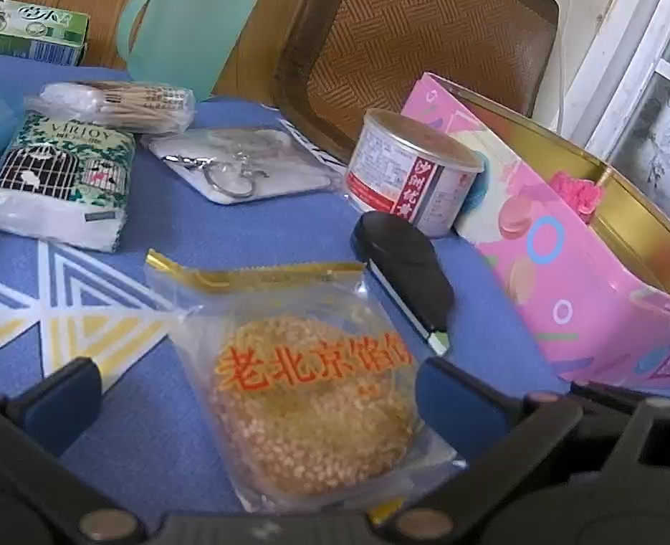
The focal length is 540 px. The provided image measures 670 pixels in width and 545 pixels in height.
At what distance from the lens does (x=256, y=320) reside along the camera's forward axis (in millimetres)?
171

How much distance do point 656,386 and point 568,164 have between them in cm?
31.9

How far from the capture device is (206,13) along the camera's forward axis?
0.35m

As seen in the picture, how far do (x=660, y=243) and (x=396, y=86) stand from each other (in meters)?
0.34

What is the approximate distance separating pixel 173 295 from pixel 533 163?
483 millimetres

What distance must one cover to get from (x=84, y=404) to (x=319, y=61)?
0.44 metres

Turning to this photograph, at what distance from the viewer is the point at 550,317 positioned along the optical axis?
28.2 cm

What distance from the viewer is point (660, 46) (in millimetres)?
609

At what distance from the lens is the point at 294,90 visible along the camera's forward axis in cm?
48.6

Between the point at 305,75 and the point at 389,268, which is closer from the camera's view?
the point at 389,268

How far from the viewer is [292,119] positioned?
446mm

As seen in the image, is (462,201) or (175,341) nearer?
(175,341)

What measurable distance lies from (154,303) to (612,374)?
0.26 m

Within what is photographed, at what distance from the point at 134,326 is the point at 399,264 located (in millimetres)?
139

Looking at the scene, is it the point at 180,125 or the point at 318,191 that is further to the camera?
the point at 318,191

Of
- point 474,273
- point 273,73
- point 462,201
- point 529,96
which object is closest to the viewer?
point 474,273

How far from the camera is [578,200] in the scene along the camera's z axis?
466 mm

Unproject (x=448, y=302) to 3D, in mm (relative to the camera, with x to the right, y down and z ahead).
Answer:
(58, 16, 265)

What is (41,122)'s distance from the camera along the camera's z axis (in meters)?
0.21

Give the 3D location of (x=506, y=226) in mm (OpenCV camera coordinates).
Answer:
(109, -28, 325)

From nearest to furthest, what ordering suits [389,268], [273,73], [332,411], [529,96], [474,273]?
1. [332,411]
2. [389,268]
3. [474,273]
4. [273,73]
5. [529,96]

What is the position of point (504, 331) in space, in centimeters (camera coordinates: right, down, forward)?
(9.3, 3.3, 28.0)

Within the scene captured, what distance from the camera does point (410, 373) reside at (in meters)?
0.18
